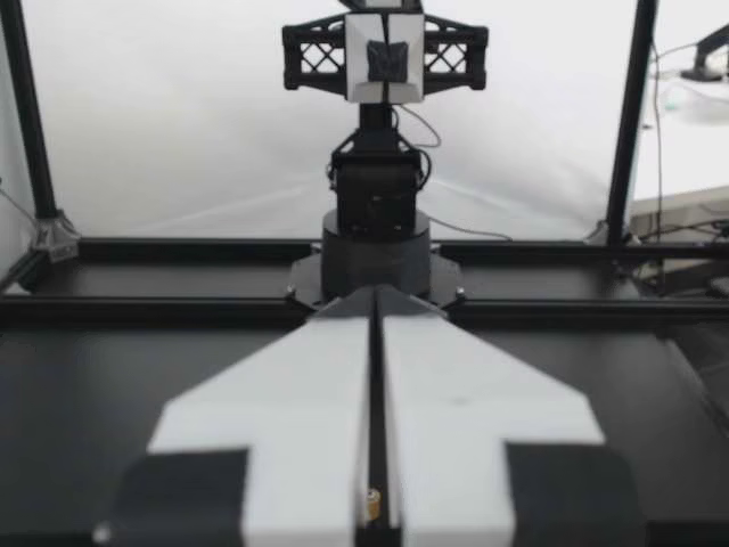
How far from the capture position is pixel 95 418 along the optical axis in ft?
2.03

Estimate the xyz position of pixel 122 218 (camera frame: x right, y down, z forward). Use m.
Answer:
(-0.344, -0.067, 0.944)

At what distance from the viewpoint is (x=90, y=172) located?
0.92 meters

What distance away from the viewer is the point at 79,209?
93.9cm

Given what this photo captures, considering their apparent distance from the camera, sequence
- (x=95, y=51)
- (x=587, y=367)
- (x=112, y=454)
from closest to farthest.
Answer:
(x=112, y=454), (x=587, y=367), (x=95, y=51)

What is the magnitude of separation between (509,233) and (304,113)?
12.13 inches

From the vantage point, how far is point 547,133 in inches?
35.63

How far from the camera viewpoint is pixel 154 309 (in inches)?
30.22

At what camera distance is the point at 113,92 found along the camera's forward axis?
2.873 feet

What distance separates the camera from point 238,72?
86.8 centimetres

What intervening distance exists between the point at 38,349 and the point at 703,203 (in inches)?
37.48

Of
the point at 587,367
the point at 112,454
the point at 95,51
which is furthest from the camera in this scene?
the point at 95,51

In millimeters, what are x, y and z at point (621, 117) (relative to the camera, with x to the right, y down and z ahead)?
(287, -186, 891)

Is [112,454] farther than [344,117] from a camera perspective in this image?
No

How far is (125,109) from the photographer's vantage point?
885 millimetres

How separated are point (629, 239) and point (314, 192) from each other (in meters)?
0.41

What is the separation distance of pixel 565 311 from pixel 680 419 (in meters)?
0.18

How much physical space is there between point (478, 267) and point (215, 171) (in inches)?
13.85

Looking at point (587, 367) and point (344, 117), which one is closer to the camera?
point (587, 367)

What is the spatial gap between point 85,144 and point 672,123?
109.3 centimetres

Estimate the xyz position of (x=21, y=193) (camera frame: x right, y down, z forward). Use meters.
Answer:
(-0.447, -0.094, 0.887)

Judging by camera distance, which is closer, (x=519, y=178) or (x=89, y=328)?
(x=89, y=328)

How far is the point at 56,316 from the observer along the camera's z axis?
0.77 m
